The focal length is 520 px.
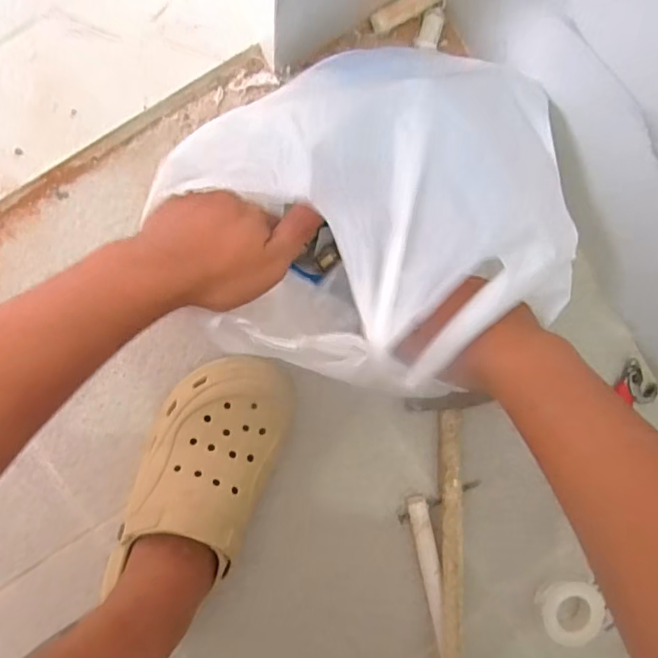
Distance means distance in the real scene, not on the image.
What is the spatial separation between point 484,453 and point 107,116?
49.7 cm

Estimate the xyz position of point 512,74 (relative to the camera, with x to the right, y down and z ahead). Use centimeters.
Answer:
(13.9, -19.3, 39.6)

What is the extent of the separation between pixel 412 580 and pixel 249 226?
0.411 metres

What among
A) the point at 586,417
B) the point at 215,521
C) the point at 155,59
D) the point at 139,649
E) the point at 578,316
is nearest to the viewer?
the point at 586,417

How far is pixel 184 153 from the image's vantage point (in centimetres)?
37.4

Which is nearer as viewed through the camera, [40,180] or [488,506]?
[40,180]

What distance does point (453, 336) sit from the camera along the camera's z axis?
0.340 meters

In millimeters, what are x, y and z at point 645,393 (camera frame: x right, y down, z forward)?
(337, 69, 558)

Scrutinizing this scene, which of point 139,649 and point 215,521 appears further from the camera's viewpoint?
point 215,521

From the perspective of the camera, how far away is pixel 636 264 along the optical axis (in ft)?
1.574

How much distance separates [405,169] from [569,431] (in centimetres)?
18.7

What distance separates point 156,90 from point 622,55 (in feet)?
1.288

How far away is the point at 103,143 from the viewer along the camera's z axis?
0.491 metres

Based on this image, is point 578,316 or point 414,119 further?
point 578,316

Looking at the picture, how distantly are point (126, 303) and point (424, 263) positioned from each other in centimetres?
17.5

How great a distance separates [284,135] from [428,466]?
360 mm

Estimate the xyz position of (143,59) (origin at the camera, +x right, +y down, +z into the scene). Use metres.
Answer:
(-0.171, -0.250, 0.485)

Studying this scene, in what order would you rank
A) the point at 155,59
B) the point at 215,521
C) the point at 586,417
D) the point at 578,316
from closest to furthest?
the point at 586,417, the point at 215,521, the point at 155,59, the point at 578,316

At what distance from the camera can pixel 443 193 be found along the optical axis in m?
0.332

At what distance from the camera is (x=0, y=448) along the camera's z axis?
261 millimetres

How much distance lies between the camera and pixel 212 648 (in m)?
0.525

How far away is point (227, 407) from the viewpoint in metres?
0.474

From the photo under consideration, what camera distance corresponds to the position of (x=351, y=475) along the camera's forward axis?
21.36 inches
